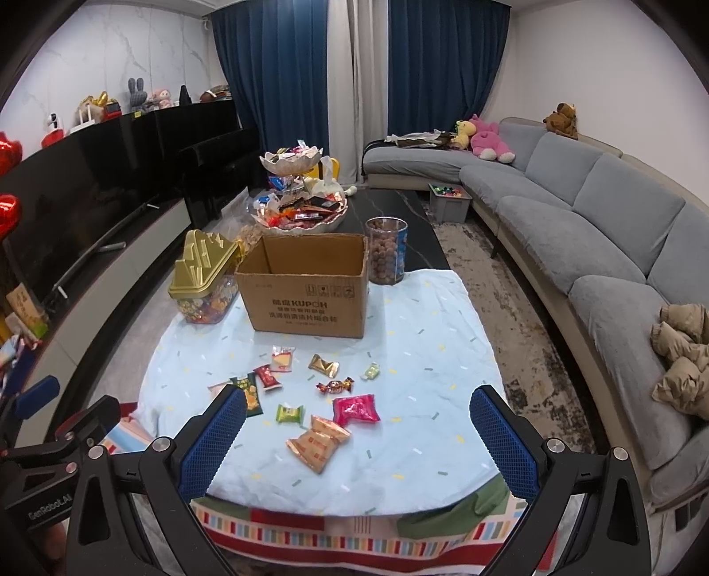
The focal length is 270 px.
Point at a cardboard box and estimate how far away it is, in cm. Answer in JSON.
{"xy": [299, 285], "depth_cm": 45.5}
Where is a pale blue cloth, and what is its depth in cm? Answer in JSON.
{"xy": [422, 458], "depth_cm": 35.3}
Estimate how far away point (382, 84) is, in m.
2.058
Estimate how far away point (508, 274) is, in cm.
138.2
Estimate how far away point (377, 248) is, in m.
0.614
